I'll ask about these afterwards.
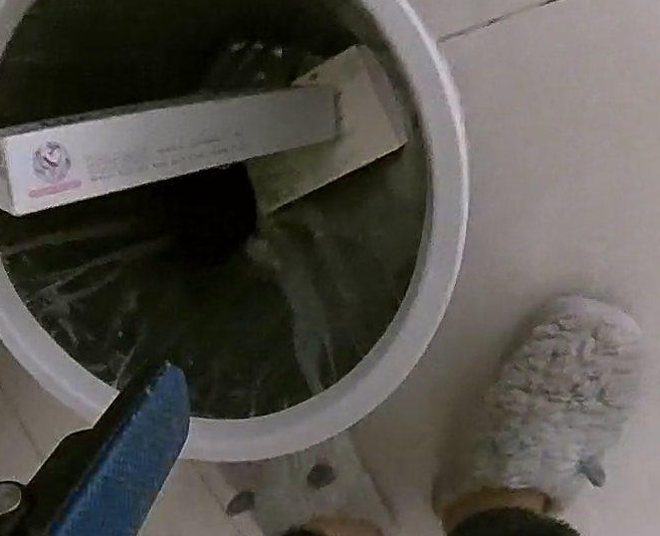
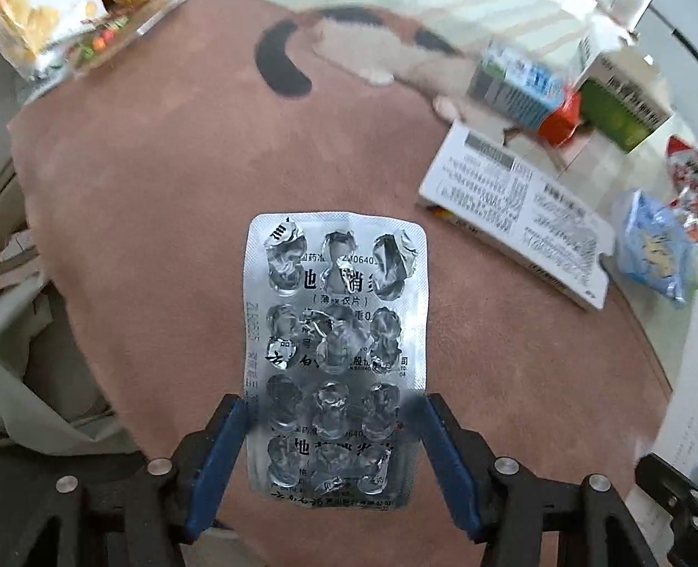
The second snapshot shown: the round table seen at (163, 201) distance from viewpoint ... 8 inches
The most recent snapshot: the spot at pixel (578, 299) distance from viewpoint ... 7 inches
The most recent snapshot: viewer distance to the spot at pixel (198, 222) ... 8 inches
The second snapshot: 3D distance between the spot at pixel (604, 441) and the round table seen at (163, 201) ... 14 inches
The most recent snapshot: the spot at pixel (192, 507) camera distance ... 2 inches
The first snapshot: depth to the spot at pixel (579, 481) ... 18 inches
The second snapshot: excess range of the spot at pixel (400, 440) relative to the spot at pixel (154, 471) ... 2 inches
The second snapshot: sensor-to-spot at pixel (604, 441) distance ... 7 inches
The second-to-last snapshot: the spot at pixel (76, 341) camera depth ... 12 inches
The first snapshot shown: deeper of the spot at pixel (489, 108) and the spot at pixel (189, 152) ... The spot at pixel (489, 108)
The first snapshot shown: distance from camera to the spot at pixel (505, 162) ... 18 inches
